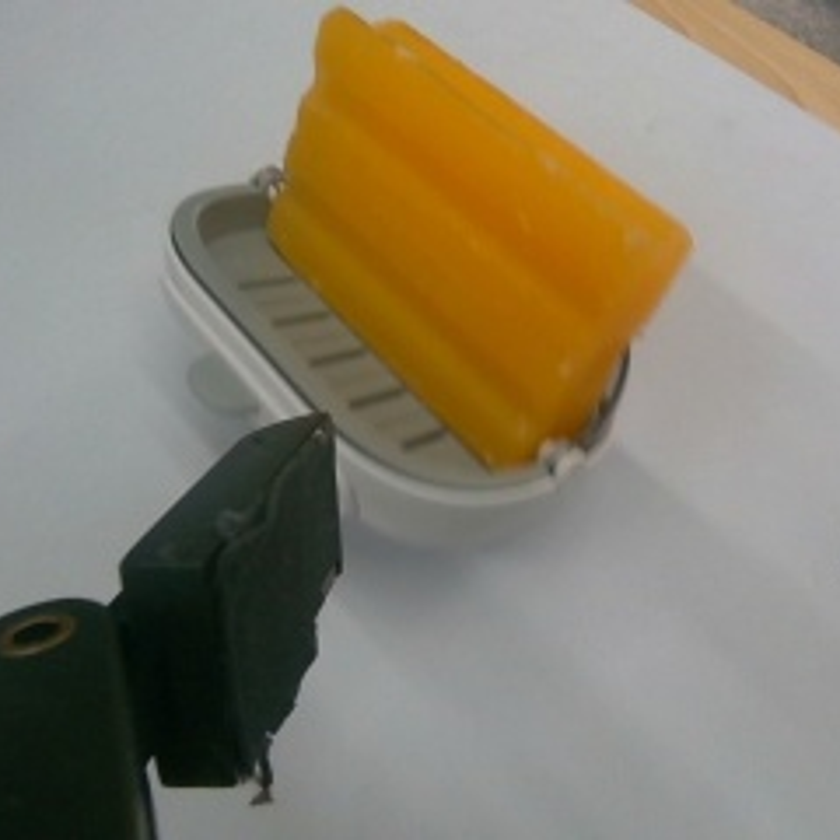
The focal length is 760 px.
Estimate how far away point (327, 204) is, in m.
0.203
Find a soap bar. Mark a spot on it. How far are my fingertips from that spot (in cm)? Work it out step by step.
Where the fingertips would meet: at (590, 463), depth: about 11.2 cm
Soap bar: at (484, 253), depth: about 18.3 cm
Forward = object depth - fingertip depth = 18.3 - 11.2 = 7.1 cm
Right of the fingertips: about -2.0 cm
Down from the fingertips: about -4.6 cm
Distance = sqrt(forward^2 + right^2 + down^2) = sqrt(7.1^2 + (-2.0)^2 + (-4.6)^2) = 8.7 cm
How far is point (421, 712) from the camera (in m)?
0.192
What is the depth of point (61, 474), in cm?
22.5
